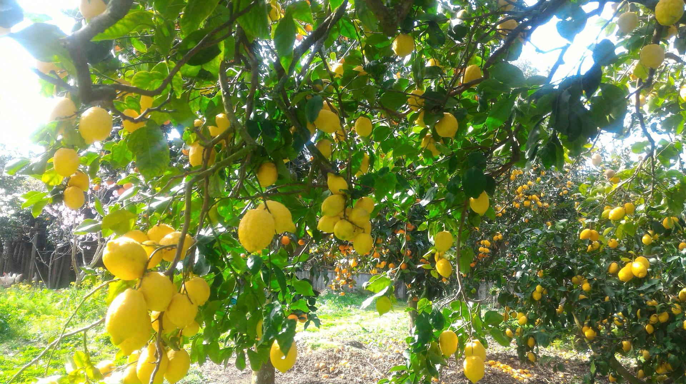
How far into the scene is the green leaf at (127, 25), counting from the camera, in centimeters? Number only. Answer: 76.7
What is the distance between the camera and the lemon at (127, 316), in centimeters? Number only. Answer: 63.7
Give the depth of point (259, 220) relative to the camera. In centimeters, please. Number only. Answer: 79.4
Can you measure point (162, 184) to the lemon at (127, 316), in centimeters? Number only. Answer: 42.3
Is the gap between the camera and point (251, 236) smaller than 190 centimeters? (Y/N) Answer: Y
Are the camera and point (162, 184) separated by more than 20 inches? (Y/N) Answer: Y
